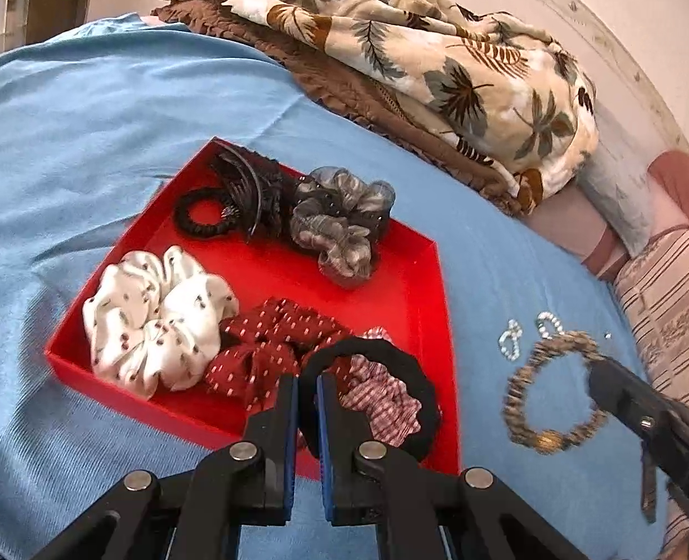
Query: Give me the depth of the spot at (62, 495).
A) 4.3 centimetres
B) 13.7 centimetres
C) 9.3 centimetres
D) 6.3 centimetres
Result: C) 9.3 centimetres
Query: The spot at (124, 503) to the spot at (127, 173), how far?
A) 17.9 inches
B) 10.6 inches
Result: B) 10.6 inches
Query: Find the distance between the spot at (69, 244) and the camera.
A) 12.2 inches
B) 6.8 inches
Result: B) 6.8 inches
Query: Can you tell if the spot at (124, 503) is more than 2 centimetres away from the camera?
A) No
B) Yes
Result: B) Yes
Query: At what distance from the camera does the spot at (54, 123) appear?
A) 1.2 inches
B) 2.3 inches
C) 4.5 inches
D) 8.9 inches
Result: D) 8.9 inches
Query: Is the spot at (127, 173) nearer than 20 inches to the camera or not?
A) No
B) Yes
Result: B) Yes
